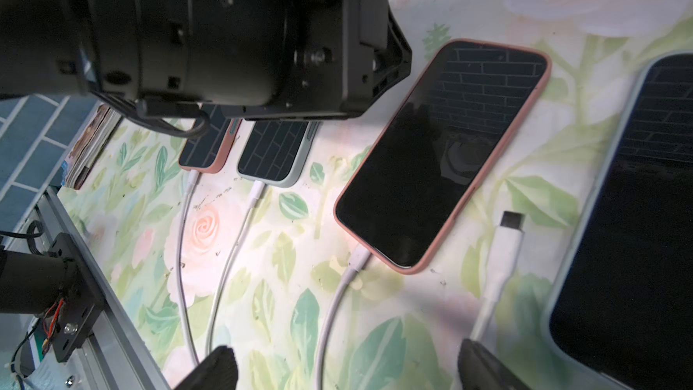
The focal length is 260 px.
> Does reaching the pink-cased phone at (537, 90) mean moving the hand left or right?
Right
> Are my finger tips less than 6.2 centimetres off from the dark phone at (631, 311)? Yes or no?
No
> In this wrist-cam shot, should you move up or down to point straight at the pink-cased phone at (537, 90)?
Up
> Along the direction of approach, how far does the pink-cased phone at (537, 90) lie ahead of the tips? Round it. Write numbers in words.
Eleven centimetres
